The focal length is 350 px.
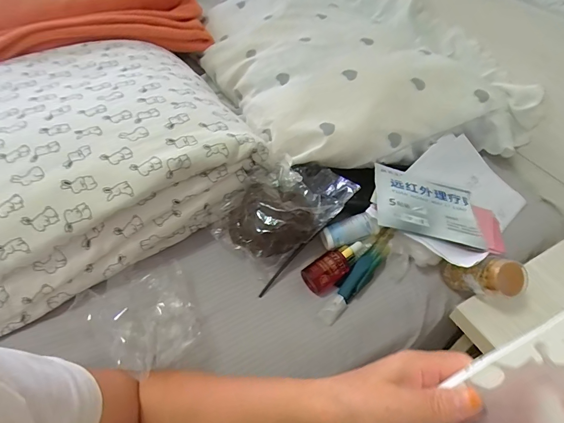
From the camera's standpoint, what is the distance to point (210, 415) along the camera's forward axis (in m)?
0.294

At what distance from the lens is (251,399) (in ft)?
0.939

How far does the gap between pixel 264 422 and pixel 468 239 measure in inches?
12.56

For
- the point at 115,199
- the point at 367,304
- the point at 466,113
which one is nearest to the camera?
the point at 115,199

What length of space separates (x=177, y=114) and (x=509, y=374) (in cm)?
42.5

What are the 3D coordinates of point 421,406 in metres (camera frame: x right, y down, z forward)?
(0.090, 0.126, 0.227)

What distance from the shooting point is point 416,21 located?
657mm

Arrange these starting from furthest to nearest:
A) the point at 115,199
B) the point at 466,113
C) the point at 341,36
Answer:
the point at 341,36
the point at 466,113
the point at 115,199

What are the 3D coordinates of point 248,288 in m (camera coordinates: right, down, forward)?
(-0.041, 0.096, 0.438)

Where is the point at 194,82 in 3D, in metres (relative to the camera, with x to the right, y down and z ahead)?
(-0.139, -0.205, 0.558)

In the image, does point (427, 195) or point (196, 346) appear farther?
point (427, 195)

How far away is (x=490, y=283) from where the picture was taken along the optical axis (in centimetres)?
39.2

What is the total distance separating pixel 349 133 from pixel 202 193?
214 millimetres

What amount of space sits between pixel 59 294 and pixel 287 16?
0.566 m

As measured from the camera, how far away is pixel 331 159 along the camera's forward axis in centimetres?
49.3

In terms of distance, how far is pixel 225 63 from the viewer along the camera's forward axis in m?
0.639

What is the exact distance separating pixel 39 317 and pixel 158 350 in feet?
0.540

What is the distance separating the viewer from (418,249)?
434 millimetres

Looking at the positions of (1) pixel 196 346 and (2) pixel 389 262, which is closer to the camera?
(1) pixel 196 346

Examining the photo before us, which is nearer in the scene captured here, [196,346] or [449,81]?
[196,346]

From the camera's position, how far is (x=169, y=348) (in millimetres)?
357

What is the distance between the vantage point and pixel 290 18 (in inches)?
24.57

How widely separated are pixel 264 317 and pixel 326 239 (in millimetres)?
128
